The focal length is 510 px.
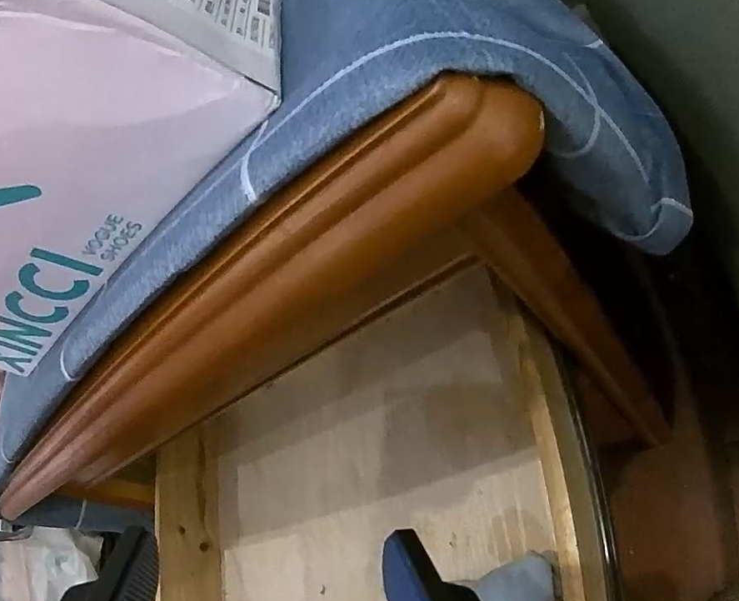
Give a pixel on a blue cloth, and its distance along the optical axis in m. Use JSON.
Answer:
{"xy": [411, 8], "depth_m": 0.137}

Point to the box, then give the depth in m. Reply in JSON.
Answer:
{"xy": [78, 100], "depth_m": 0.146}

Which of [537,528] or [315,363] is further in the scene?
[315,363]

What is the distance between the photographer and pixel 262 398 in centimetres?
48.1

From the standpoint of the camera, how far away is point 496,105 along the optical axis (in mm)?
120

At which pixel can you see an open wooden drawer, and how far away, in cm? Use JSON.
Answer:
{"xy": [187, 575], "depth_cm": 39.9}

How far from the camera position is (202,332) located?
0.17 m

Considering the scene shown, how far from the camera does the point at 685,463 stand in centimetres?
43.4

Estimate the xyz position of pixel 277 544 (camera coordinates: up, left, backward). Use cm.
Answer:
(-20.8, 7.5, -39.8)

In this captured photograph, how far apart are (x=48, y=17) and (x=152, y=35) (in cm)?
3.4

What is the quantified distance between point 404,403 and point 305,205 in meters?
0.26

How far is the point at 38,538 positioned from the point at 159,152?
123.3cm

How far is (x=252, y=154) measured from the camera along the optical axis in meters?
0.15

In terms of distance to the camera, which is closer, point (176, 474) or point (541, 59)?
point (541, 59)

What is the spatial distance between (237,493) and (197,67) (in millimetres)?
412

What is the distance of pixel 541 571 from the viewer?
231 mm

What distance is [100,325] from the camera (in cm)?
17.8

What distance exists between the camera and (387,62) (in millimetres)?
124

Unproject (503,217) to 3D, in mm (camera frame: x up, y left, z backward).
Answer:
(30, -48, -178)

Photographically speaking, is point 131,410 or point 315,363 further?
point 315,363
